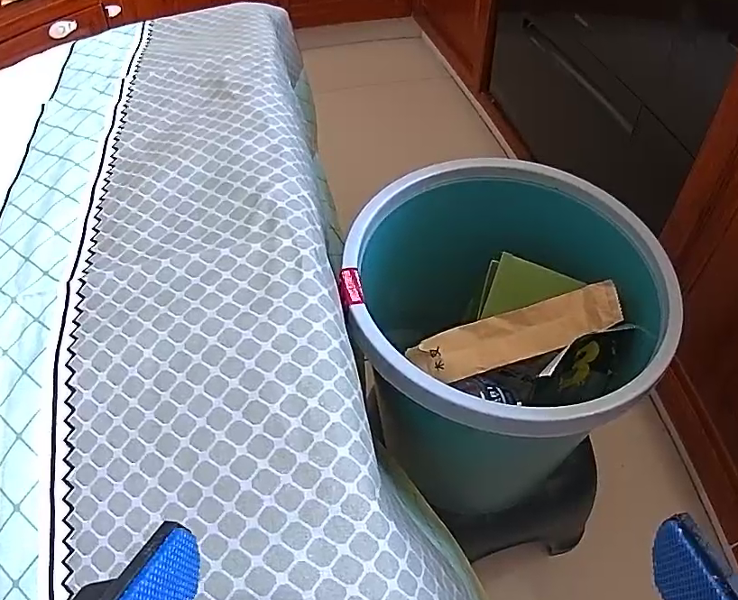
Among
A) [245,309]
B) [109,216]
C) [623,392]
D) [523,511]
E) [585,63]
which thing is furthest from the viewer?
[585,63]

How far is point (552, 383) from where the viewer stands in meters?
0.409

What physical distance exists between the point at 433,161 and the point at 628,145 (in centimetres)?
50.0

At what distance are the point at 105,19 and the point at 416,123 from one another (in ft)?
2.888

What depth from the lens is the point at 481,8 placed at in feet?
3.266

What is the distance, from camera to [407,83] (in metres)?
1.305

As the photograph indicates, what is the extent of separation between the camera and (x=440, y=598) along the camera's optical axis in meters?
0.214

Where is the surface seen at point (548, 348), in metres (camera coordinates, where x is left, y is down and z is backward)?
(-0.136, 0.035, -0.403)

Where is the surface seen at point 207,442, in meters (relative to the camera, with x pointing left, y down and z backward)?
(0.072, 0.060, -0.229)

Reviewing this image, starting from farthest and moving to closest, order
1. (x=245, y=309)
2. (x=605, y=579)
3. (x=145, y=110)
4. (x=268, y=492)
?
(x=605, y=579)
(x=145, y=110)
(x=245, y=309)
(x=268, y=492)

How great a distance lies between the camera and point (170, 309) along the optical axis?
0.895 ft

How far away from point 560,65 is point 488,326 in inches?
22.64

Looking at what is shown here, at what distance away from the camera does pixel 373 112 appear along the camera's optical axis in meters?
1.231

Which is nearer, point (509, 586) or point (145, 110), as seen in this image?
point (145, 110)

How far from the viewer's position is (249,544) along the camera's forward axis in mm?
200

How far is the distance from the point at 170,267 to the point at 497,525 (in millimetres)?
425

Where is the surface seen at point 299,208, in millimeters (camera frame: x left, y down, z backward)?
(41, -54, -321)

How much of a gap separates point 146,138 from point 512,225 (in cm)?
30.4

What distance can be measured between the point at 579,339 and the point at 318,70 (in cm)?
120.2

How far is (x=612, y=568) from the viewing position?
2.019 feet

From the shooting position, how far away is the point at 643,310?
1.239ft

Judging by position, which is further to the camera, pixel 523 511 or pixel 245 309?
pixel 523 511

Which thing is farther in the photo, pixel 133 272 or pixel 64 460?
pixel 133 272
